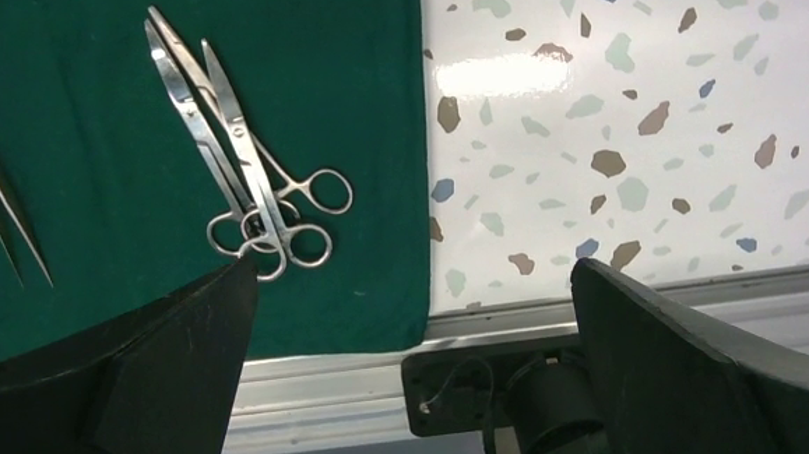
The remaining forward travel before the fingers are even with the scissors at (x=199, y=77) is 5.7 inches.
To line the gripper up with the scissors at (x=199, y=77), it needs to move 4.4 inches left.
